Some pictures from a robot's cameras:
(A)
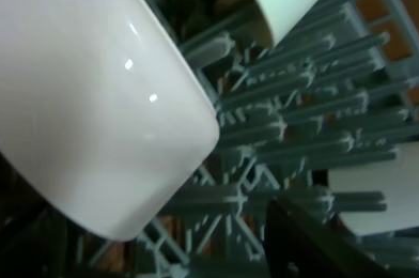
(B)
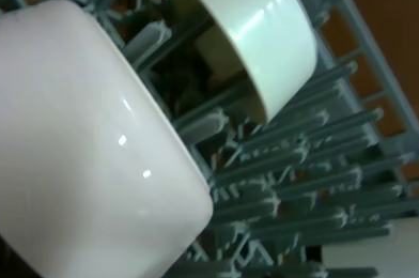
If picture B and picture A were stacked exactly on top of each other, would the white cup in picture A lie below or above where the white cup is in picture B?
above
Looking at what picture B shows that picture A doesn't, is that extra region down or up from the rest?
up
